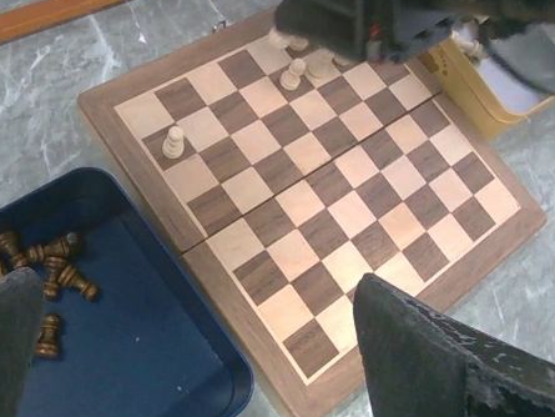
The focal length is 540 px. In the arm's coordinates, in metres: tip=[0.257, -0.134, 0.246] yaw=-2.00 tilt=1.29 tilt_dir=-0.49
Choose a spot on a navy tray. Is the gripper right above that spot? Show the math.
Navy tray: at (147, 385)
Spot straight below the gripper: (130, 375)
Offset right in the image: about 0.013 m
Offset up in the image: about -0.006 m
Image right, in the arm's axes = (cos(yaw), sin(yaw)) = (cos(-2.00), sin(-2.00)) = (-0.416, -0.909)
Image up, in the arm's axes = (-sin(yaw), cos(yaw)) = (0.909, -0.416)
Move = offset right * image right + offset up * image up = 0.013 * (-0.416, -0.909) + (-0.006) * (0.909, -0.416) = (-0.011, -0.009) m
Goal = tip + move = (0.257, -0.134) + (-0.011, -0.009) = (0.246, -0.143) m
Distance to move = sqrt((-0.011)^2 + (-0.009)^2) = 0.014 m
Lined up (within 0.02 m)? 0.014 < 0.02, so yes
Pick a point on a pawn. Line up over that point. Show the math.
Pawn: at (70, 279)
Spot straight below the gripper: (130, 375)
Offset right in the image: about -0.045 m
Offset up in the image: about 0.061 m
Image right, in the arm's axes = (cos(yaw), sin(yaw)) = (cos(-2.00), sin(-2.00)) = (-0.416, -0.909)
Image up, in the arm's axes = (-sin(yaw), cos(yaw)) = (0.909, -0.416)
Move = offset right * image right + offset up * image up = -0.045 * (-0.416, -0.909) + 0.061 * (0.909, -0.416) = (0.074, 0.016) m
Goal = tip + move = (0.257, -0.134) + (0.074, 0.016) = (0.331, -0.118) m
Distance to move = sqrt(0.074^2 + 0.016^2) = 0.076 m
Already lined up (within 0.02 m)? 0.076 >= 0.02, so no
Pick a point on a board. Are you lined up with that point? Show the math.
Board: at (334, 181)
Spot straight below the gripper: (130, 375)
Offset right in the image: about 0.146 m
Offset up in the image: about 0.149 m
Image right, in the arm's axes = (cos(yaw), sin(yaw)) = (cos(-2.00), sin(-2.00)) = (-0.416, -0.909)
Image up, in the arm's axes = (-sin(yaw), cos(yaw)) = (0.909, -0.416)
Move = offset right * image right + offset up * image up = 0.146 * (-0.416, -0.909) + 0.149 * (0.909, -0.416) = (0.075, -0.195) m
Goal = tip + move = (0.257, -0.134) + (0.075, -0.195) = (0.332, -0.329) m
Distance to move = sqrt(0.075^2 + (-0.195)^2) = 0.209 m
Lined up (within 0.02 m)? 0.209 >= 0.02, so no
